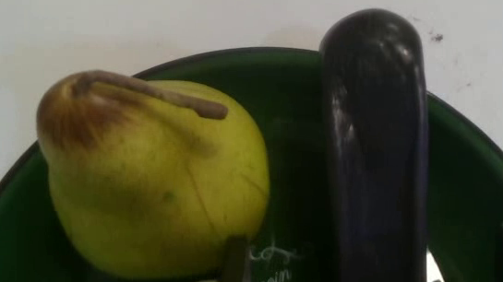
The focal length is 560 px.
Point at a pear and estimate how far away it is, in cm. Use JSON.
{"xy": [158, 163], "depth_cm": 16.7}
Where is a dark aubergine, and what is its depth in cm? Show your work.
Position in the image: (375, 112)
Edges: (329, 176), (428, 170)
Apparent size = sqrt((428 - 329)**2 + (176 - 170)**2) = 99 px
Actual size ~ 3.4 cm
Distance = focal length * actual size / apparent size = 560 * 3.4 / 99 = 19.2 cm
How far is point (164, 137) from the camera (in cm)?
16.7
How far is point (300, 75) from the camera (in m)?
0.243
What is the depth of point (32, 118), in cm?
26.6
